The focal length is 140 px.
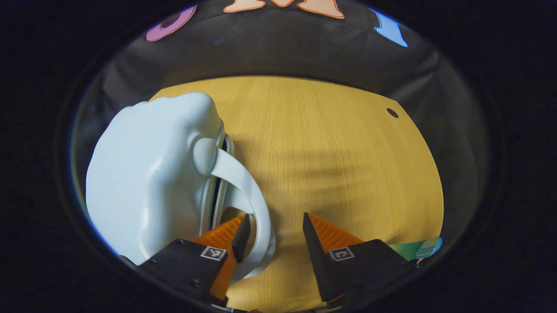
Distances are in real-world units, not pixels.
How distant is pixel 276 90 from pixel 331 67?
0.214 meters

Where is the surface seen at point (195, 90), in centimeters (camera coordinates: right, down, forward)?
(-27.7, -26.2, 35.6)

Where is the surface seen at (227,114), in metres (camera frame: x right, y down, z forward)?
(-0.113, -0.115, 0.288)

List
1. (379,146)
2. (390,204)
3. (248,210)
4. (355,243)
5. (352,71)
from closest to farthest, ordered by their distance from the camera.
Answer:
(355,243) < (248,210) < (390,204) < (379,146) < (352,71)

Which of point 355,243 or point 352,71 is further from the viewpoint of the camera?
point 352,71

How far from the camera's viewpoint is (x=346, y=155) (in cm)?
24.2

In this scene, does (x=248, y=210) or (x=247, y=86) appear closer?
(x=248, y=210)

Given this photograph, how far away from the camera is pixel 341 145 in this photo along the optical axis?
0.254 meters

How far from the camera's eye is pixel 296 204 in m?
0.193

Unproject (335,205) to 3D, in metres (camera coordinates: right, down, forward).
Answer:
(0.091, 0.082, 0.193)

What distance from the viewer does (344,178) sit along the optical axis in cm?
21.8

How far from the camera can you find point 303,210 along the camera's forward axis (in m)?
0.189

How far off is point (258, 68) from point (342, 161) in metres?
0.397

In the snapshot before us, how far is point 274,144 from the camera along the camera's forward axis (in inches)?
9.76

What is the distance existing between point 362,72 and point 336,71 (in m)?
0.100

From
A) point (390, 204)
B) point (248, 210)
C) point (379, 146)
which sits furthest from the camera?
point (379, 146)

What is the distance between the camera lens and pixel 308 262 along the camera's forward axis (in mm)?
145

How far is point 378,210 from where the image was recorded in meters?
0.186

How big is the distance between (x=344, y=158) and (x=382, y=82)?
0.439 m

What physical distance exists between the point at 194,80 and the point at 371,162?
2.039ft

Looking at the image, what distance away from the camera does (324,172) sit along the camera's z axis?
8.77 inches

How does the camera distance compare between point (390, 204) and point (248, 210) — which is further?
point (390, 204)

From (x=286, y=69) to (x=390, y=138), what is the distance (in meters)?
0.387
